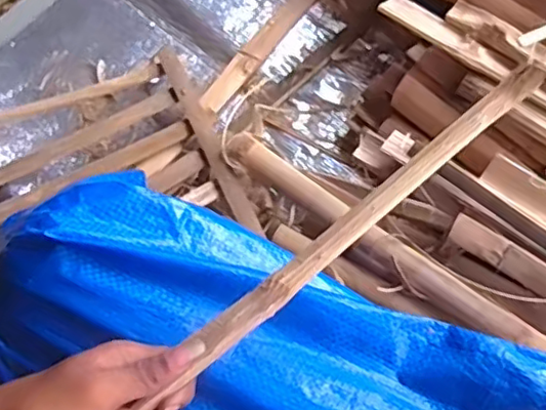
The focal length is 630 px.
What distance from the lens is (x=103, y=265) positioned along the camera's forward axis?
1.408ft

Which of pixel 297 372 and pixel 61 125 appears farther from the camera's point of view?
pixel 61 125

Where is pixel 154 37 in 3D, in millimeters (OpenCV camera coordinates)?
(-146, -204, 800)

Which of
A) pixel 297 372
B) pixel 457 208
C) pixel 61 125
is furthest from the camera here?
pixel 61 125

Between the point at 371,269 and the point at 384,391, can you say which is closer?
the point at 384,391

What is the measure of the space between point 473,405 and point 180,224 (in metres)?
0.242

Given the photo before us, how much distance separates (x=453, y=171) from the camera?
23.55 inches

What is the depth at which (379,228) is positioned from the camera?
615 mm

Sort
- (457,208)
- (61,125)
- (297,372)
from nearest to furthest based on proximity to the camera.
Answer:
1. (297,372)
2. (457,208)
3. (61,125)

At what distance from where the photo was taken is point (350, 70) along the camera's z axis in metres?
0.771

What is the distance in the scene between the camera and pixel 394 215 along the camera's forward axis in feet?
2.128

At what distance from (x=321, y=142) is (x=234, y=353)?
1.241 feet

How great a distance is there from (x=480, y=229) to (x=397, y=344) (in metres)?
0.198

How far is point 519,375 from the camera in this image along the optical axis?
1.322ft

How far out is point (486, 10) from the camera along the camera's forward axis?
2.078 ft

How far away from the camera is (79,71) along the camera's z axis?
0.793 m

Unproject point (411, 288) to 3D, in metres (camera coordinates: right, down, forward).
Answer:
(0.134, 0.081, 0.596)

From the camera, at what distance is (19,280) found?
43.2 cm

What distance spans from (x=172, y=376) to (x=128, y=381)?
1.09 inches

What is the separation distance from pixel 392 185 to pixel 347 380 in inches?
5.28

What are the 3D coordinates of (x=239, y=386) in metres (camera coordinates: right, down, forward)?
(-0.022, 0.118, 0.396)

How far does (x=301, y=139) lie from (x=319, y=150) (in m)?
0.025
